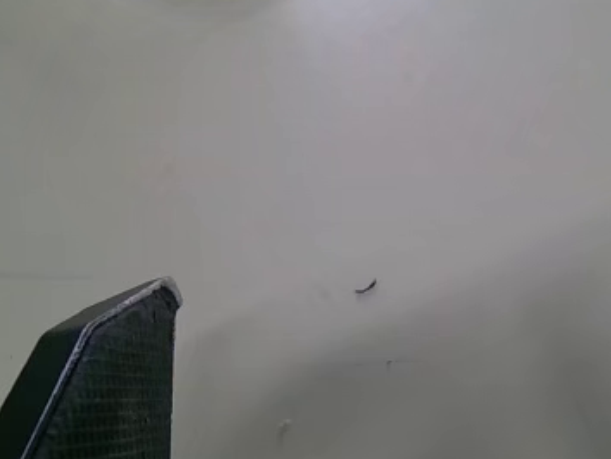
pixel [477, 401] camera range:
125 millimetres
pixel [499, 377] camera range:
128 millimetres
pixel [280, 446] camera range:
118 millimetres
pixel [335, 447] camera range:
119 millimetres
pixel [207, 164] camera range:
168 millimetres
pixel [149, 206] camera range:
158 millimetres
